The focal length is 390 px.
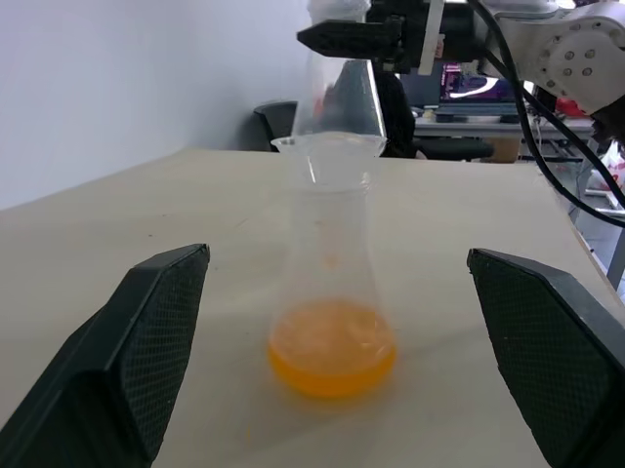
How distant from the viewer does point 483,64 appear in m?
0.292

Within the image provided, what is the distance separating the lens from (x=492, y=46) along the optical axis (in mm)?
277

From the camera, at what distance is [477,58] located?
284 millimetres

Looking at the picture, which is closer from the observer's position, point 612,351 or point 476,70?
point 612,351

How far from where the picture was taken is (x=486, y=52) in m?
0.278

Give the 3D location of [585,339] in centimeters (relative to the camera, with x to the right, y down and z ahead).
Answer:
(4.4, 1.7, 6.1)

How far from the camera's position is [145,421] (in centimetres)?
6.4

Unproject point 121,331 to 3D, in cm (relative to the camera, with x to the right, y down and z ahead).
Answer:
(-3.0, 1.5, 6.1)

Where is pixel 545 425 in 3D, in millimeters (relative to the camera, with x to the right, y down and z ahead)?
(43, 35, 70)

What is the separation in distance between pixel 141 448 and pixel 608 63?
33.0cm

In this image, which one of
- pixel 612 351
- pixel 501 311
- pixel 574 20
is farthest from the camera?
pixel 574 20

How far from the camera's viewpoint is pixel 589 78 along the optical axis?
0.261 m

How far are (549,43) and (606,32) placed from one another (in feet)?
0.103

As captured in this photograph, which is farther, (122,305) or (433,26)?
(433,26)

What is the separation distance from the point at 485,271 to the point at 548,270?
0.74 inches

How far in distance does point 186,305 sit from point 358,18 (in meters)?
0.265

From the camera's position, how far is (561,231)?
48.7cm

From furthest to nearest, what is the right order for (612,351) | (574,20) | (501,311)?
1. (574,20)
2. (501,311)
3. (612,351)

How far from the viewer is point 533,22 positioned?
0.850 feet

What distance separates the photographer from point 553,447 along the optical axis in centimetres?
6.8

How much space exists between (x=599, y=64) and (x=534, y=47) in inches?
1.66

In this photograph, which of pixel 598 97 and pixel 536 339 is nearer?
pixel 536 339
